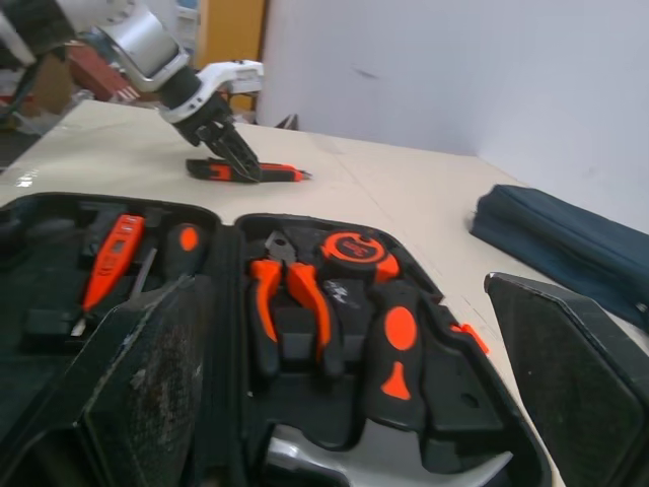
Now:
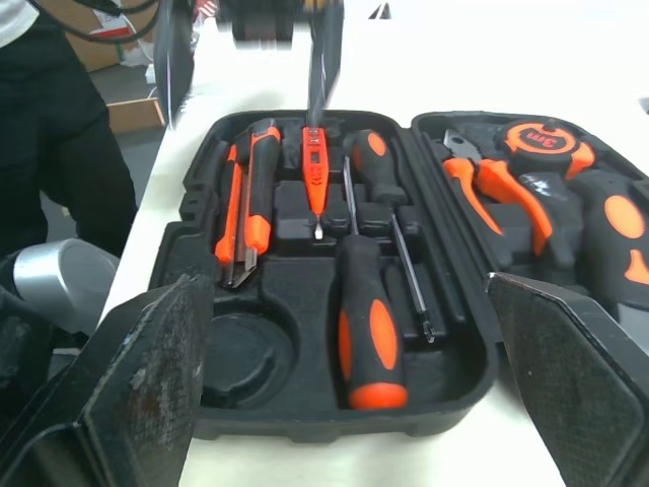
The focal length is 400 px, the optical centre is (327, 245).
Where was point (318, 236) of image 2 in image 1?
[76, 333]
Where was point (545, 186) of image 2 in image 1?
[344, 292]
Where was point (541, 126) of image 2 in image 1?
[359, 235]
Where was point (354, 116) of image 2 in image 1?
[180, 208]
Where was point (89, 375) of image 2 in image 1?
on the gripper
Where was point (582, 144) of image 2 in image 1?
[390, 255]
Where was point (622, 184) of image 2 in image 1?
[413, 295]
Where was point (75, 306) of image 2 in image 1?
out of view
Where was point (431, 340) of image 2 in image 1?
hidden
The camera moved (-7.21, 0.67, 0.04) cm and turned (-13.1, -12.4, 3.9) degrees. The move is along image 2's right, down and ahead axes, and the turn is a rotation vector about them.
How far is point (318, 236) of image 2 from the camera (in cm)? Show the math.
In image 1: (76, 333)
Lens distortion: small
Without the rotation = (76, 333) rotated by (13.1, 12.4, -3.9) degrees = (191, 248)
Shift in x = 191 - 318 = -127 px
Pixels from centre = 191 - 327 = -136 px
Depth = (focal length × move right - pixels from centre × move ahead) / shift = (400 × (-7.21) - (-136) × 0.04) / (-127) = (-2884 - (-5.44)) / (-127) = -2878.56 / (-127) = 22.7 cm
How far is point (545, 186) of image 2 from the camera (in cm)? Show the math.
In image 1: (344, 292)
Lens distortion: small
Without the rotation = (344, 292) rotated by (13.1, 12.4, -3.9) degrees = (433, 196)
Shift in x = 433 - 545 = -112 px
Pixels from centre = 433 - 327 = 106 px
Depth = (focal length × move right - pixels from centre × move ahead) / shift = (400 × (-7.21) - 106 × 0.04) / (-112) = (-2884 - 4.24) / (-112) = -2888.24 / (-112) = 25.8 cm
